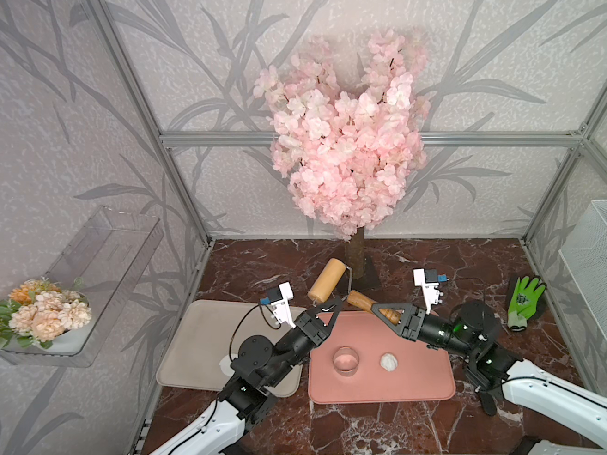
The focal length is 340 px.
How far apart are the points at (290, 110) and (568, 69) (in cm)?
72.3
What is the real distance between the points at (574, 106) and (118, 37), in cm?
113.7
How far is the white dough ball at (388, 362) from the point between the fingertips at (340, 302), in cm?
30.2
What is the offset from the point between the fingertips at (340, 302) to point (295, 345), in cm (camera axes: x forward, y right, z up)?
-6.2, -8.1, -7.3
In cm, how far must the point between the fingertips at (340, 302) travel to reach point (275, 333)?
14.0
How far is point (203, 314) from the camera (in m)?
1.031
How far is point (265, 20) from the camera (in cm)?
76.6
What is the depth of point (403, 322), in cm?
64.1
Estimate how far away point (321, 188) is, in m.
0.686
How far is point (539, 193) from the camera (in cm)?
113.7
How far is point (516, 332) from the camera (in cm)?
98.5
